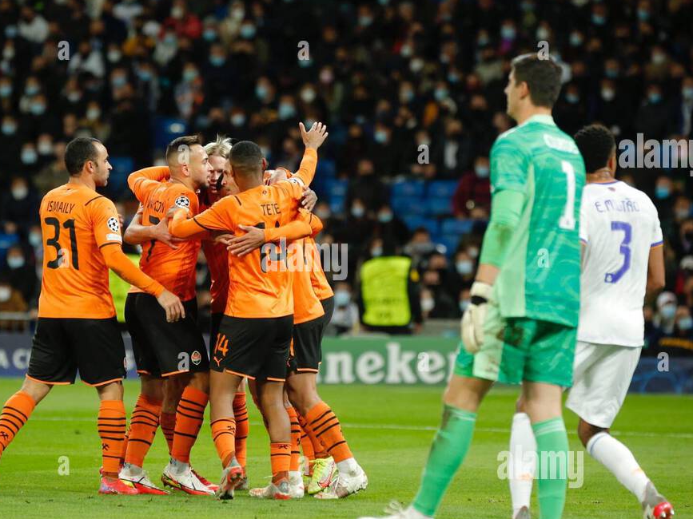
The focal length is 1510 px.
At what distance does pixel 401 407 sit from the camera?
63.3 ft

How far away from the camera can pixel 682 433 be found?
1633 centimetres

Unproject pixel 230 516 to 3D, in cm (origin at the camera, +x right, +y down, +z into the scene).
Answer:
(-70, 156, 916)

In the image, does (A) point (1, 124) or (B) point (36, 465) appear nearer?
(B) point (36, 465)

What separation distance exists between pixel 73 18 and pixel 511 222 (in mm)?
24591

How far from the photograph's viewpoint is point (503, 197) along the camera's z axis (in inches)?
290

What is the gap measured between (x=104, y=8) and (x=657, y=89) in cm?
1146

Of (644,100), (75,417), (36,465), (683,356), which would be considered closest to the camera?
(36,465)

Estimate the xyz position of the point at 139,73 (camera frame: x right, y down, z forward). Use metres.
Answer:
(-4.10, -3.68, 29.98)

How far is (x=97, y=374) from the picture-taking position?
10308 mm

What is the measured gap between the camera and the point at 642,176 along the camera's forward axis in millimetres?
25579

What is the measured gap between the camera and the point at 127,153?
28.6 m

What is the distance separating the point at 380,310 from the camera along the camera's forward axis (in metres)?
23.7

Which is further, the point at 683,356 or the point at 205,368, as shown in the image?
the point at 683,356

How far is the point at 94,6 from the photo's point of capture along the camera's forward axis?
31.6m

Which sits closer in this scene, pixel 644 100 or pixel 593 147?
pixel 593 147

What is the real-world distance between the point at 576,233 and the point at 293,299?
11.2 ft

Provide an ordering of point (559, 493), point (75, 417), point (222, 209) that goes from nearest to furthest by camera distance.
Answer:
point (559, 493) → point (222, 209) → point (75, 417)

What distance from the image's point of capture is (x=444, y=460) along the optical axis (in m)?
7.52

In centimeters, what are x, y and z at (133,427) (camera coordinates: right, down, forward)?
(-150, 119, 1062)

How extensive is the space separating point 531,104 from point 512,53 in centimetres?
2148

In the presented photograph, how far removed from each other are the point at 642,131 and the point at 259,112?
7120mm

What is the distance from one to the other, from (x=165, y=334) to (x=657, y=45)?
19878mm
